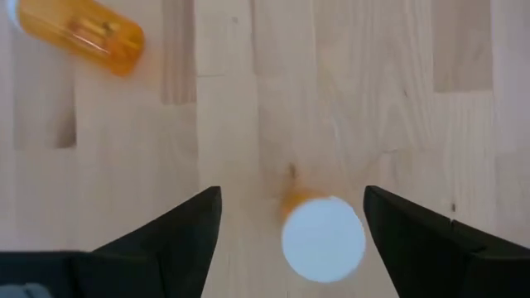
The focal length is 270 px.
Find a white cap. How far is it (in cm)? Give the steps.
Pixel: (323, 234)
Endpoints: (315, 200), (331, 282)
Size in the image = √((331 − 315)² + (282 − 200)²) = 84 px
Actual size ≈ 4.4 cm
Depth = focal length × actual size ÷ size in the image = 270 × 4.4 ÷ 84 = 14.1 cm
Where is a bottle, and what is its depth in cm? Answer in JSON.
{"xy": [76, 24], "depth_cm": 18.9}
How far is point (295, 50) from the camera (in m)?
0.21
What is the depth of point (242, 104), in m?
0.21
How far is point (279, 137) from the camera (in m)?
0.21
